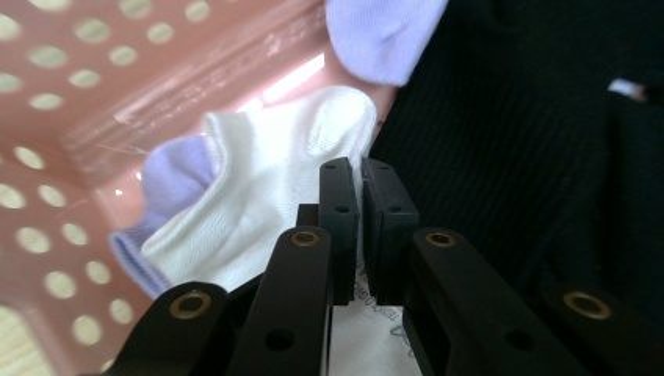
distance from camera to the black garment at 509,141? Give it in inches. It's roughly 4.5 in from the lens.
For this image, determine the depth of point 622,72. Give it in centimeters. Roughly 12.7 cm.
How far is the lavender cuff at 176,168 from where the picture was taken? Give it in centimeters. About 12.2 cm.
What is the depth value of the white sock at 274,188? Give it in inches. Roughly 4.4 in from the viewpoint.
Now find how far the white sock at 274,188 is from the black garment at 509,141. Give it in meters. About 0.081 m.
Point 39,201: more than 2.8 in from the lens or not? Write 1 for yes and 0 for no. 1
